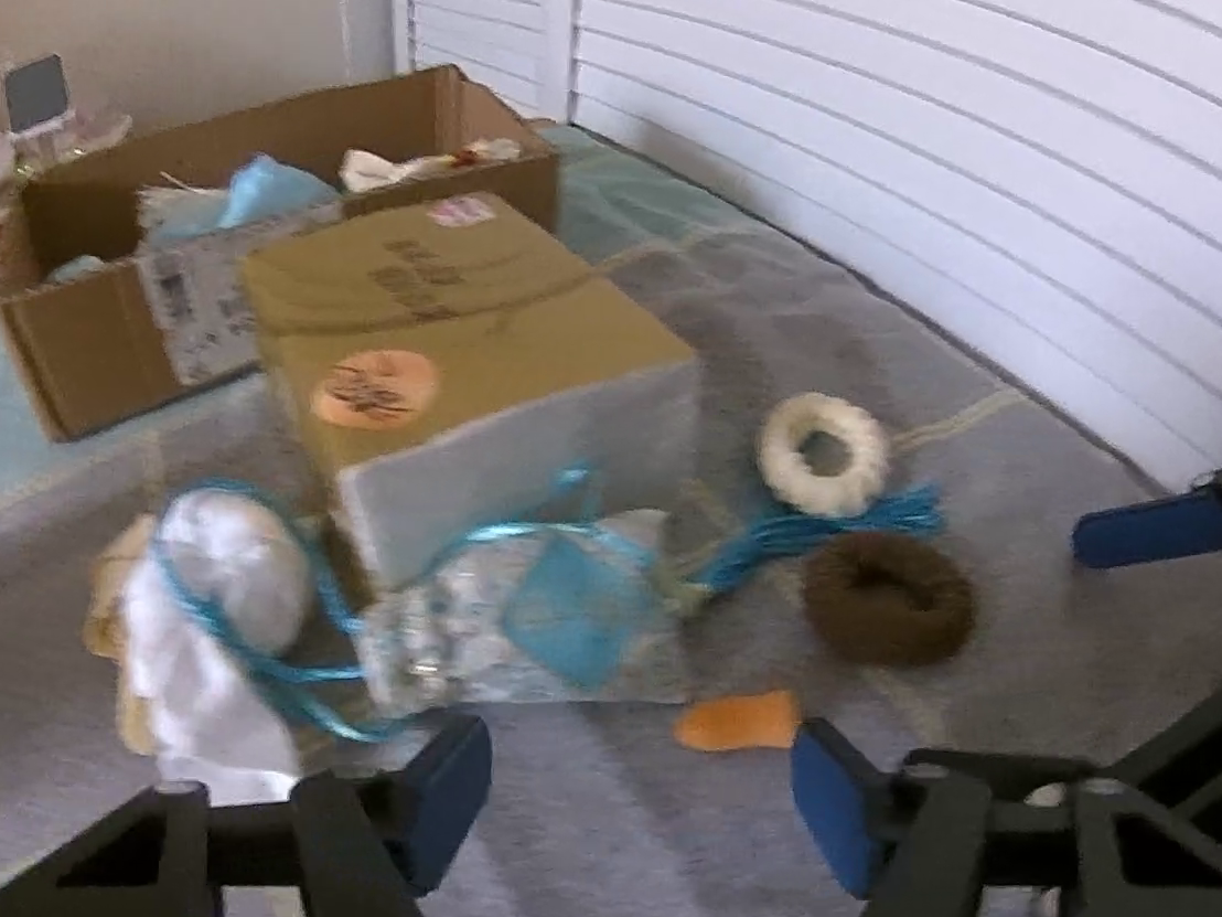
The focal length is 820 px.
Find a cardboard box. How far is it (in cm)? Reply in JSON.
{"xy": [104, 347], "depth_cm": 24.3}
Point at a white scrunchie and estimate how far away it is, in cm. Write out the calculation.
Position in the image: (833, 497)
Edge pixels: (759, 440), (887, 472)
Size in the image = √((887 − 759)² + (472 − 440)²) = 132 px
Actual size ≈ 4.1 cm
Depth = focal length × actual size ÷ size in the image = 820 × 4.1 ÷ 132 = 25.5 cm
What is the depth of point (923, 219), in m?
0.339
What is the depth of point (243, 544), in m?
0.178
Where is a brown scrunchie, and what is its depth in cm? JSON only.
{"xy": [882, 596], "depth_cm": 21.5}
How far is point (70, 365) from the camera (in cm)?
23.8
